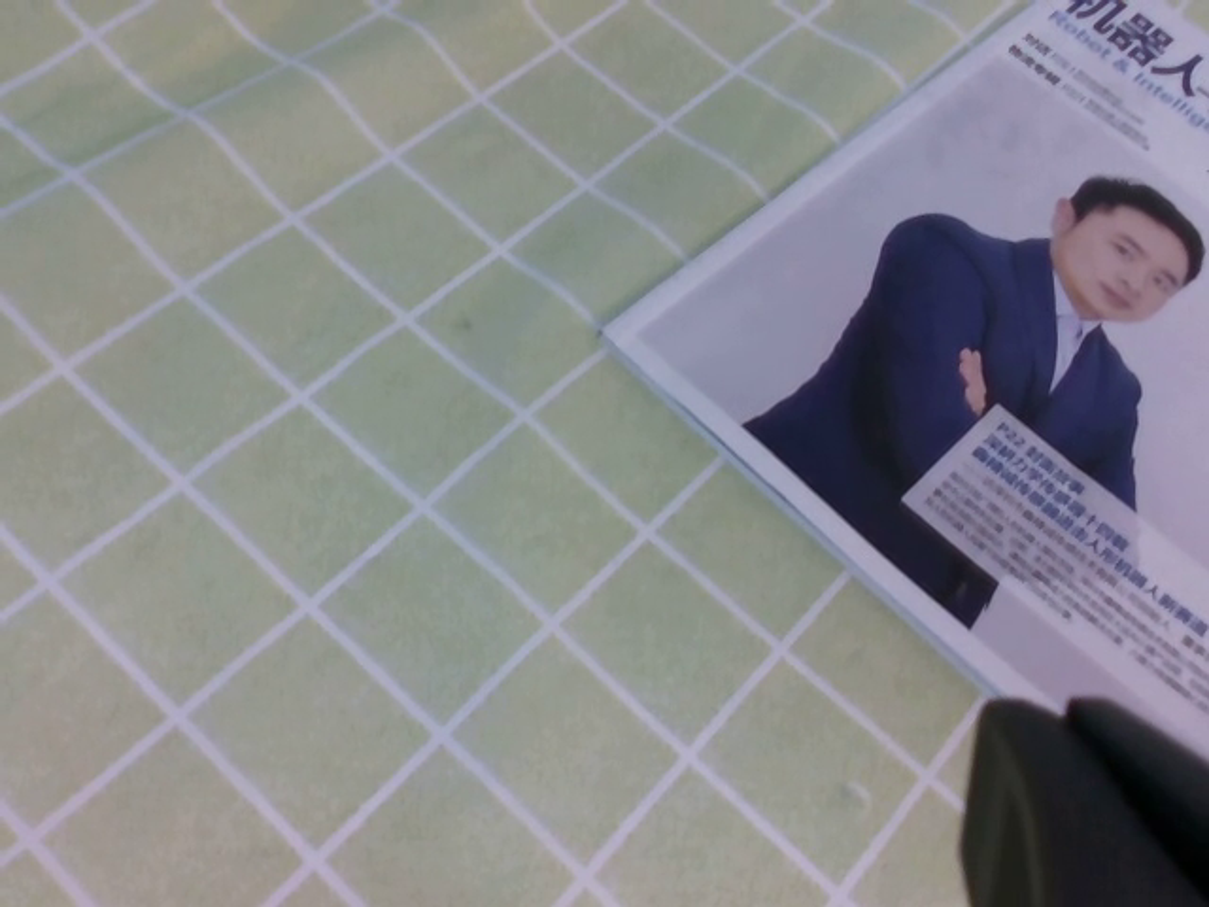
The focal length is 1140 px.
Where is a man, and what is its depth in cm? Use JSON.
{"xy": [945, 359], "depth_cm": 35.1}
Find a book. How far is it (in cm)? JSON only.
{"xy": [813, 284], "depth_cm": 35.6}
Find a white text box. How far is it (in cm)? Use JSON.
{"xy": [1068, 548], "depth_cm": 32.9}
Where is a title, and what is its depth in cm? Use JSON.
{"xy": [1138, 40], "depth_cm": 42.8}
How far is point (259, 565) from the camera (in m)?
0.291
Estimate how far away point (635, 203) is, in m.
0.359
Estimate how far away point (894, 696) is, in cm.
30.2
